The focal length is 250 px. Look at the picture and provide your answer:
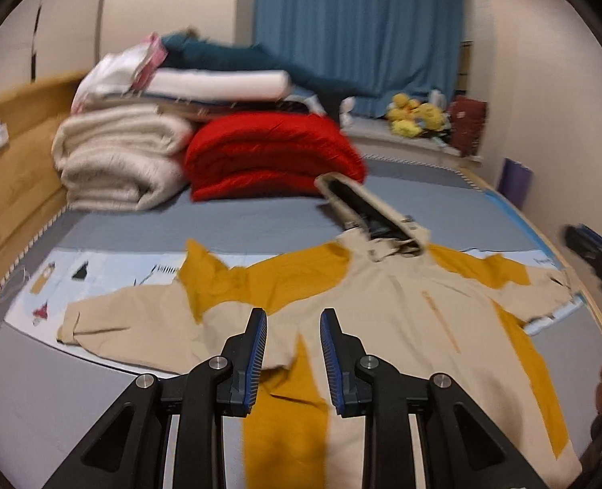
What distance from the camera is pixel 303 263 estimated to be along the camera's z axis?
51.8 centimetres

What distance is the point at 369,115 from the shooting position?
163.8cm

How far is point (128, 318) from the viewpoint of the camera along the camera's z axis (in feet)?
1.17

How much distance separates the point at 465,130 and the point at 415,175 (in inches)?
21.23

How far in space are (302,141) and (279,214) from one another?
21.7 centimetres

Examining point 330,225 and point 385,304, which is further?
point 330,225

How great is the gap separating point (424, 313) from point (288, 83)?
2.438ft

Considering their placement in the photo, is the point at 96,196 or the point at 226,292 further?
the point at 96,196

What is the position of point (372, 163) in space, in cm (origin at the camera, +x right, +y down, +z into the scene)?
(35.0, -39.8, 112.9)

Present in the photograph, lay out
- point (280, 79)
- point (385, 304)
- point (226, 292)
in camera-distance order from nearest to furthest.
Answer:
point (226, 292)
point (385, 304)
point (280, 79)

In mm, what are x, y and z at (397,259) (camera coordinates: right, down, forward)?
(224, 35, 542)

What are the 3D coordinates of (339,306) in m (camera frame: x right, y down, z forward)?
(0.070, 0.111, 0.434)

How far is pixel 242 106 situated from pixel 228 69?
17.5 centimetres

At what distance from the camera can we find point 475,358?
334 millimetres

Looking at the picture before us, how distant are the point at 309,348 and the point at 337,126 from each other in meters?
0.82

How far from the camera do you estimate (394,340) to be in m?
0.38

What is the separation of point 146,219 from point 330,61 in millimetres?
1615

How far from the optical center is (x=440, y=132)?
1211 millimetres

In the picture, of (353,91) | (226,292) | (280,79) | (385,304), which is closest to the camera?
(226,292)

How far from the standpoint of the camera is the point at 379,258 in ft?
1.76

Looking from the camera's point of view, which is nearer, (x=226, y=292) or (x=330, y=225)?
(x=226, y=292)

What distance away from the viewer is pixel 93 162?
56.4 centimetres

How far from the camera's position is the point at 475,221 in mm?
771
